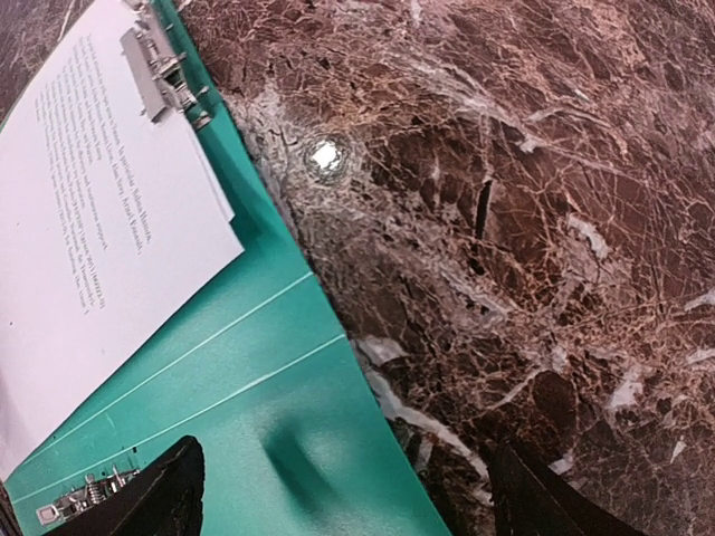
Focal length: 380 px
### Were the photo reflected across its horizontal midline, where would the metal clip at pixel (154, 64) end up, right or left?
left

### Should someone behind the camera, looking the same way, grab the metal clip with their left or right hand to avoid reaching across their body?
left

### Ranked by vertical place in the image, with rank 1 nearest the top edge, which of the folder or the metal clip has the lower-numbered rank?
the metal clip

